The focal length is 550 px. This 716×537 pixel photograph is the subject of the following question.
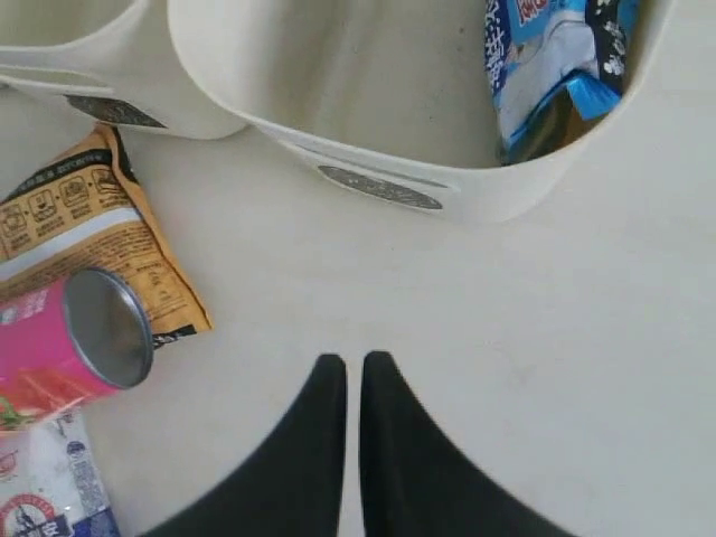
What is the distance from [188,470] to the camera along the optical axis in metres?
0.346

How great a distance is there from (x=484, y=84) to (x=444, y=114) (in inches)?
1.18

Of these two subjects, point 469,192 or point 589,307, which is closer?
point 469,192

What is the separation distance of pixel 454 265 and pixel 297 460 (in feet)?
0.855

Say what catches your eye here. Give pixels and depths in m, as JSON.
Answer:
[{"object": "pink canister", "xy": [67, 348], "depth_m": 0.268}]

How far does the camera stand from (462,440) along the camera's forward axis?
31.0 centimetres

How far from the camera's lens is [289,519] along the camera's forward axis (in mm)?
61

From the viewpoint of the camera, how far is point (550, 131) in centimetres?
19.9

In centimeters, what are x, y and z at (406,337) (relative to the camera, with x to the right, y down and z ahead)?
(2.9, 5.6, 32.7)

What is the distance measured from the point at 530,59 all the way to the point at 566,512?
23.1 centimetres

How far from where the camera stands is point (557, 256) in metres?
0.314

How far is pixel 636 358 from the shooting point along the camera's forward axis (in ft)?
0.973

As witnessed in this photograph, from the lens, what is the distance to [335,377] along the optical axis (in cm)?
10.2

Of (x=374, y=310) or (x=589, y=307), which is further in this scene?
(x=374, y=310)

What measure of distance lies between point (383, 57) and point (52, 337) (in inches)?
9.76

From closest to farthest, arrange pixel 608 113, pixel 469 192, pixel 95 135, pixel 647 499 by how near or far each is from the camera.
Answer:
pixel 608 113
pixel 469 192
pixel 647 499
pixel 95 135

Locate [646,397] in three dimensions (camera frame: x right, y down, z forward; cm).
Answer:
(15.1, 8.1, 29.2)

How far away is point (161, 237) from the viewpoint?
1.159ft
